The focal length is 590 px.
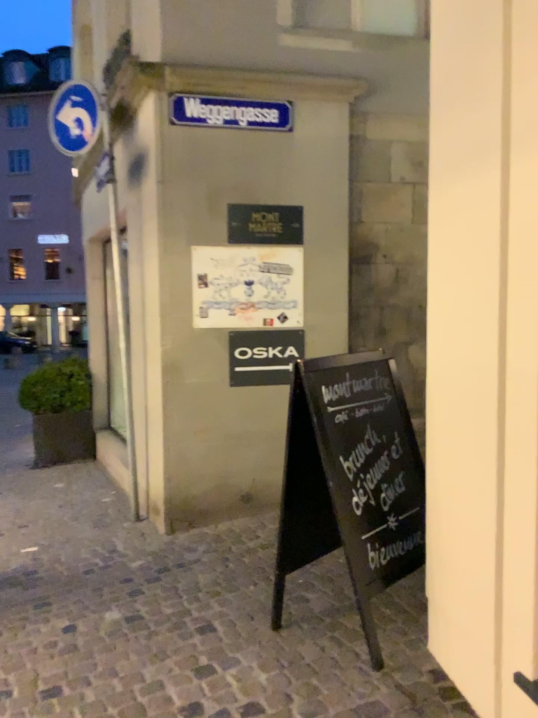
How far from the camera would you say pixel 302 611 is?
2775 mm

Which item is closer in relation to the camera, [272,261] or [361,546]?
[361,546]

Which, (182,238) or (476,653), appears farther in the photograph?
(182,238)

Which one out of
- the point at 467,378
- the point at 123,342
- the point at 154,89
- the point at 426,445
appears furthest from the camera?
the point at 123,342

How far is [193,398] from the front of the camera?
414 cm

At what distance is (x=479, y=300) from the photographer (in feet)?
6.31

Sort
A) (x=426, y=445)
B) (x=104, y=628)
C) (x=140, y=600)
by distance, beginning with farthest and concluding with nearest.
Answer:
1. (x=140, y=600)
2. (x=104, y=628)
3. (x=426, y=445)

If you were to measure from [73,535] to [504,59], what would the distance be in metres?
3.87

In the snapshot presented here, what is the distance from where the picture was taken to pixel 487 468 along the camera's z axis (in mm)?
1900

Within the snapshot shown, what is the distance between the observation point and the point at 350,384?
8.61 ft

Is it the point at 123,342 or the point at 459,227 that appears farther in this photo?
the point at 123,342

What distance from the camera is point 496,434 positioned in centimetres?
185

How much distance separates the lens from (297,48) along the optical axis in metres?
4.23

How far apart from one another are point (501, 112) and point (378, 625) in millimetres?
2086

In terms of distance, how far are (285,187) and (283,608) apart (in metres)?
2.77

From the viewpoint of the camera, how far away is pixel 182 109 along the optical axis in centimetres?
401

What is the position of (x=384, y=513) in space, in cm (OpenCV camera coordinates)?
(51, 71, 257)

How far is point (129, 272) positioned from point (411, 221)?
2183 mm

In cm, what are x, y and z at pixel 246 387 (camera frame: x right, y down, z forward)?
(-15, 26, 422)

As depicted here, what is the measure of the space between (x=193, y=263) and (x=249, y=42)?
162cm

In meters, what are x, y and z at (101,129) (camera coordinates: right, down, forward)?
(-1.21, -1.61, 4.29)

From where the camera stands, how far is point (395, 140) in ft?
14.6

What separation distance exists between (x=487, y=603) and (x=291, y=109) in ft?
11.1
